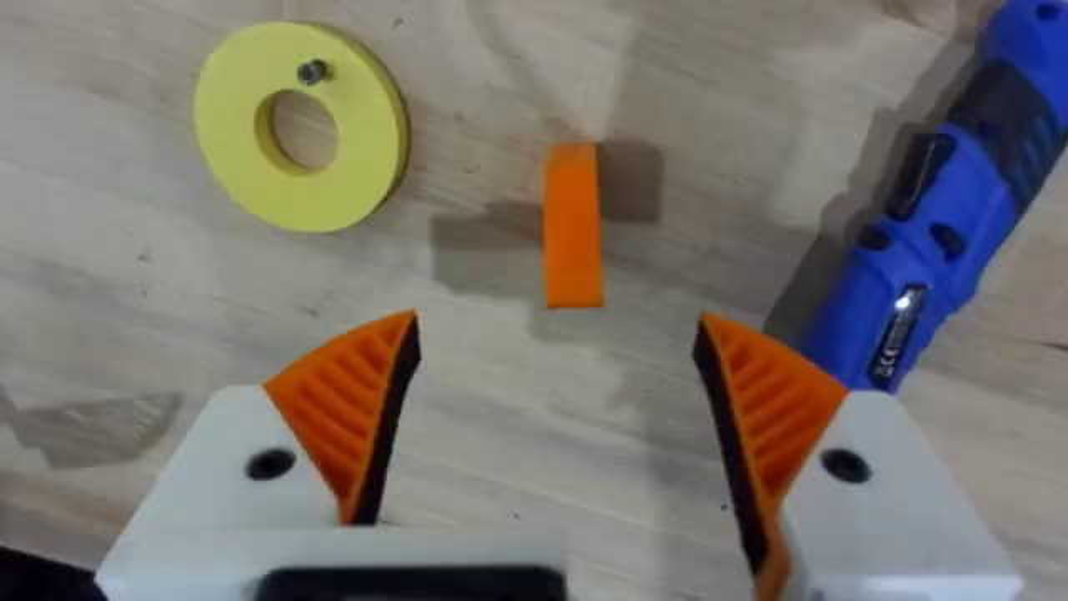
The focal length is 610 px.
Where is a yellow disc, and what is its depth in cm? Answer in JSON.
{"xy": [306, 199], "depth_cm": 27.5}
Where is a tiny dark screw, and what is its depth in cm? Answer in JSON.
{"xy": [312, 72], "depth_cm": 24.1}
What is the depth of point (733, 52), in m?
0.255
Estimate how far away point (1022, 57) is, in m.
0.222
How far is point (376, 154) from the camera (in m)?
0.265
